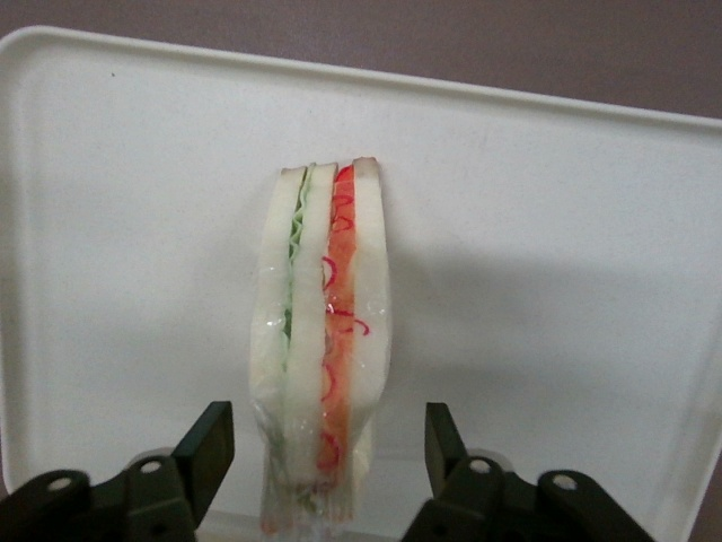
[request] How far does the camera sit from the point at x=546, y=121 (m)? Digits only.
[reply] 0.202
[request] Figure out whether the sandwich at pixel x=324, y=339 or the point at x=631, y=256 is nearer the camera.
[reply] sandwich at pixel x=324, y=339
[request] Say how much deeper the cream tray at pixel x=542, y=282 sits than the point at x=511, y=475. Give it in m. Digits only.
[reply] 0.105
